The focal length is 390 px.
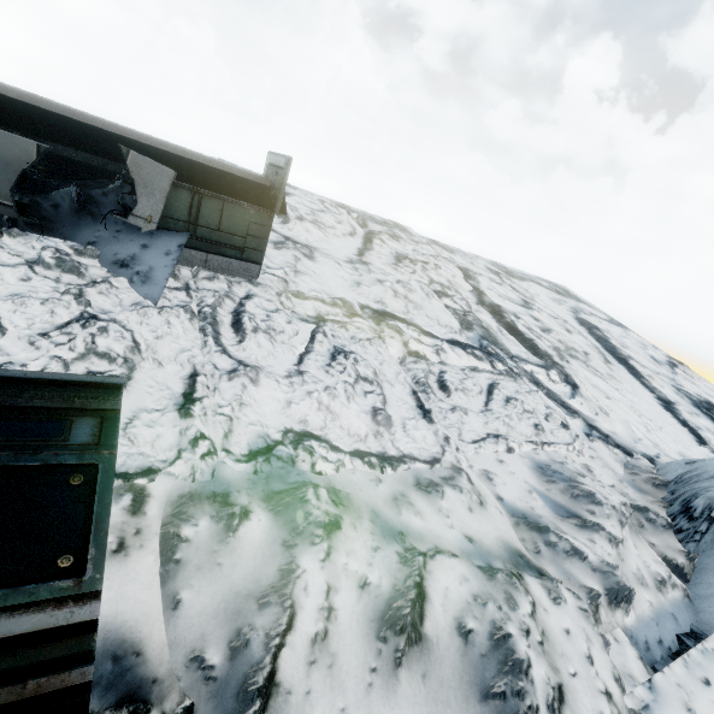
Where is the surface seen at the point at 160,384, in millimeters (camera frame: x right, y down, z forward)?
(-4179, 593, 8124)

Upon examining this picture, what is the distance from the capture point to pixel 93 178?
13.7m

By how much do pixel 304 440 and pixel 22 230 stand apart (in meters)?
10.3

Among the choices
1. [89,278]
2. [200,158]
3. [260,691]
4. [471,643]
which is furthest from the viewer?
[200,158]

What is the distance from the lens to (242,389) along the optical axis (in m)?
8.82

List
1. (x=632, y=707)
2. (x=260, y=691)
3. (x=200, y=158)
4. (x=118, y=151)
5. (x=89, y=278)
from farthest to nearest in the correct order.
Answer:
(x=200, y=158), (x=118, y=151), (x=89, y=278), (x=632, y=707), (x=260, y=691)

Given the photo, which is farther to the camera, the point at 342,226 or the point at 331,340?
the point at 342,226

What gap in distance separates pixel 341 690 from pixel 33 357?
7668mm

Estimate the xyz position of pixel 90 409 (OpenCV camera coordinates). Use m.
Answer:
(-1.83, 0.37, 2.61)

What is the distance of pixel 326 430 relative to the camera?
358 inches

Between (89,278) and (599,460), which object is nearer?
(89,278)

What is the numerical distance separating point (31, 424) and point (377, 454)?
294 inches

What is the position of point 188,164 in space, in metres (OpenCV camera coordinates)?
(-5.31, -6.06, 12.13)

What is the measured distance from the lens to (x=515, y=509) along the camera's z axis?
9375 mm

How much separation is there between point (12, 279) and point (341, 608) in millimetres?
9795

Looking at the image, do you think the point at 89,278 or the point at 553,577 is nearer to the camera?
the point at 553,577

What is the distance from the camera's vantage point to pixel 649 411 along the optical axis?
20.5 m

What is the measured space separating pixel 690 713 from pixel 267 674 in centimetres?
731

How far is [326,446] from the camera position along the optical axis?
27.5 feet

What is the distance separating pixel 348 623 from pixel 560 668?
11.6 feet

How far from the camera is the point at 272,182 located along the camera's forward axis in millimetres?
13564

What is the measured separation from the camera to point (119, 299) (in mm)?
9646

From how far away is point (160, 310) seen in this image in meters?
9.85
